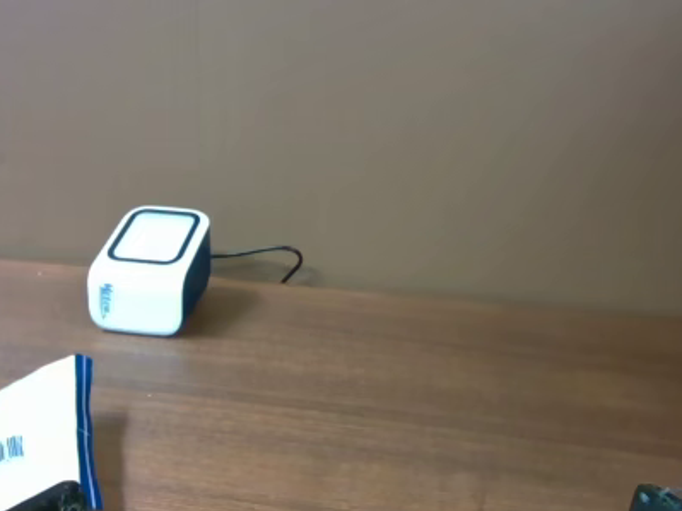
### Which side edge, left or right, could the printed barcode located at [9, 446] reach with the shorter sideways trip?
left

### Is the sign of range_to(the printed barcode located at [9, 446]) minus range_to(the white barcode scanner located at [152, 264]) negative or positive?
negative

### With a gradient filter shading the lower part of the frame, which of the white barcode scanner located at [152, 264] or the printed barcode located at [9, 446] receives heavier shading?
the printed barcode

